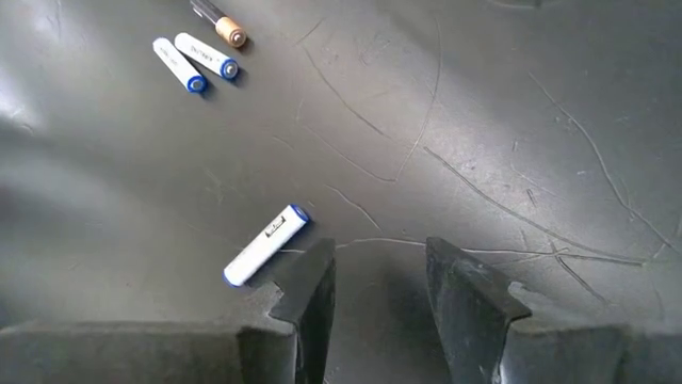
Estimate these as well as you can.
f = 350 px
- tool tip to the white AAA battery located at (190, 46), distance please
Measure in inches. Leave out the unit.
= 6.1
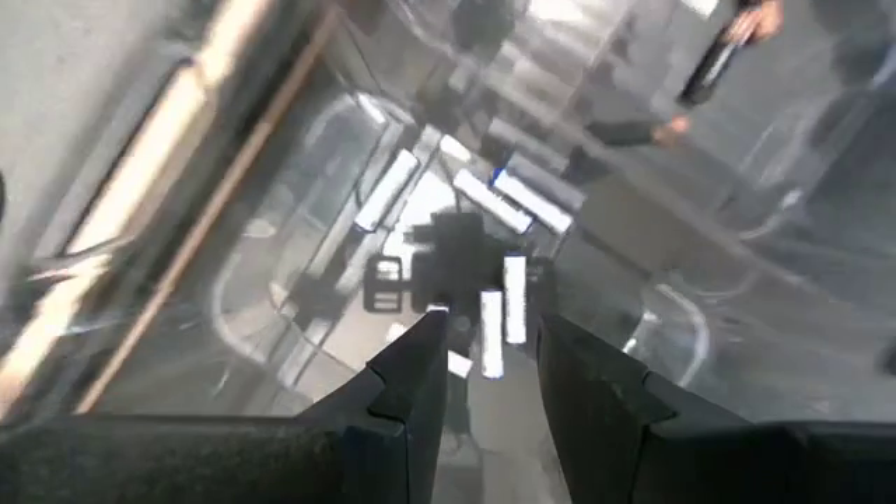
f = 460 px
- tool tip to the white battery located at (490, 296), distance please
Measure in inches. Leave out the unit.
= 4.0
